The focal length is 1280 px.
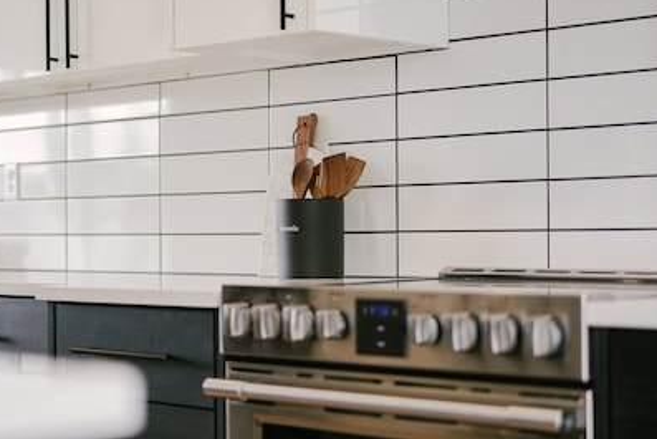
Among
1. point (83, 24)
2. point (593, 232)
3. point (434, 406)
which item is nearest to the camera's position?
point (434, 406)

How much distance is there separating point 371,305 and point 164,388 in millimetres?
589

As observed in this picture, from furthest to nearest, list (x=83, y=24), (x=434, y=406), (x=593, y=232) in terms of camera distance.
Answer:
(x=83, y=24) → (x=593, y=232) → (x=434, y=406)

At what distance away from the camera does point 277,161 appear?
3.10 m

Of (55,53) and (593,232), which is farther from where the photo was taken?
(55,53)

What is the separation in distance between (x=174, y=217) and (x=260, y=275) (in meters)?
0.54

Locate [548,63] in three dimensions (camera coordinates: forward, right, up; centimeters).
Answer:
(273, 46, 33)

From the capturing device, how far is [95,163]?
3.58 metres

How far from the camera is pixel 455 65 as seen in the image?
113 inches

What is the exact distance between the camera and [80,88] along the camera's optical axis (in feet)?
11.8

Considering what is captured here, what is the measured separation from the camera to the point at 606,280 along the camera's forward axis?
249 cm

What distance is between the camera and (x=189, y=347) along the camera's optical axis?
2.56 meters

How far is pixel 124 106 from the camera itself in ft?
11.5

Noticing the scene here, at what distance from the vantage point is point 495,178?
2795mm

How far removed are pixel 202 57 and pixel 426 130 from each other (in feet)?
1.80

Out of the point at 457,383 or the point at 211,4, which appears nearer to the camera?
the point at 457,383

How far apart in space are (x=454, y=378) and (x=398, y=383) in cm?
11

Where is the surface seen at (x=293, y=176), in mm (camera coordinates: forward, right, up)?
(2788, -76, 94)

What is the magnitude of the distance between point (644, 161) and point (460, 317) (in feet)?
2.31

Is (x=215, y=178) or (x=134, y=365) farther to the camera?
(x=215, y=178)

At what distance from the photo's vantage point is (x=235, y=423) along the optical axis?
2464 millimetres

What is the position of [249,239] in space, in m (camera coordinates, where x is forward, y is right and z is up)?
(3.21, -0.20, -0.05)

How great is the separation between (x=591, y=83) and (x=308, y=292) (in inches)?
31.1
